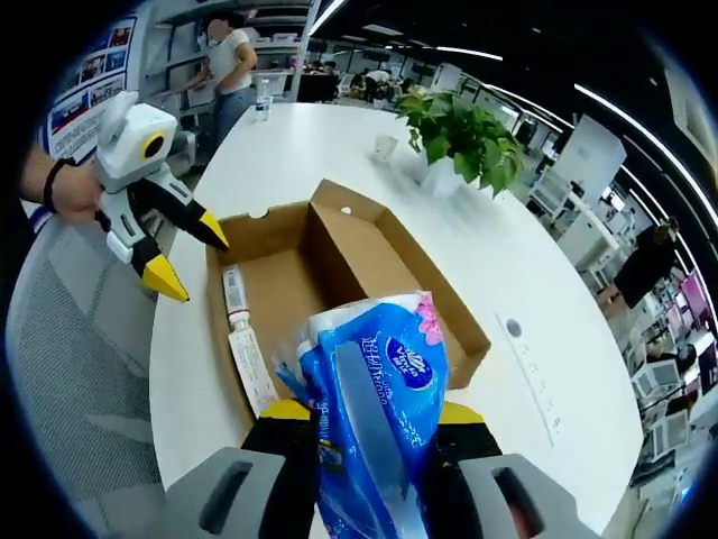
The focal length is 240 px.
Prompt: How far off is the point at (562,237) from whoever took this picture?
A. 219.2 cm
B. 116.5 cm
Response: A.

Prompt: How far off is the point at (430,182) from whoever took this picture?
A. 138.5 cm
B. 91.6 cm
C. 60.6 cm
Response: C.

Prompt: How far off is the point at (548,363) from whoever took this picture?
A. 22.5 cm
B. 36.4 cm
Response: B.

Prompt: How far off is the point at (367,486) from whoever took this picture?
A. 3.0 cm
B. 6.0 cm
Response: B.

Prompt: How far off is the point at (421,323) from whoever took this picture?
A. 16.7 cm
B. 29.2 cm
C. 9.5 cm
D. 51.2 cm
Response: C.

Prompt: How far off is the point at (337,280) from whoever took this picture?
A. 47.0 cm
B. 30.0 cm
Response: B.

